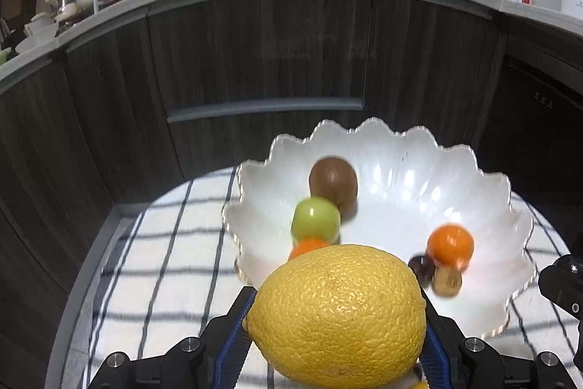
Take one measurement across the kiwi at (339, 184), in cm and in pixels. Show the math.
Physical span ~ 5.3 cm
Opposite edges: (312, 168), (357, 195)
Apparent span = sqrt((357 - 312)**2 + (195 - 168)**2) = 52 px
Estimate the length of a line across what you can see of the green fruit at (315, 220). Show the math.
Physical span ~ 4.3 cm
Opposite edges: (292, 220), (340, 220)
Apparent span = 340 - 292 = 48 px
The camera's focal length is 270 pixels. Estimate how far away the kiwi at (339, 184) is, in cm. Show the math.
Distance = focal length * physical span / apparent span = 270 * 5.3 / 52 = 27.5 cm
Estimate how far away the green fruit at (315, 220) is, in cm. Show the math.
Distance = focal length * physical span / apparent span = 270 * 4.3 / 48 = 24.2 cm
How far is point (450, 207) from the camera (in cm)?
30.2
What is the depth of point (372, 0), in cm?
51.0
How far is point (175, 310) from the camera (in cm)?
21.4
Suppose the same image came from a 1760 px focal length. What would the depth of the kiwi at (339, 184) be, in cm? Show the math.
Distance = focal length * physical span / apparent span = 1760 * 5.3 / 52 = 179.4 cm
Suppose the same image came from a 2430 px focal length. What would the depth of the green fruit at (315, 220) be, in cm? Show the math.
Distance = focal length * physical span / apparent span = 2430 * 4.3 / 48 = 217.7 cm
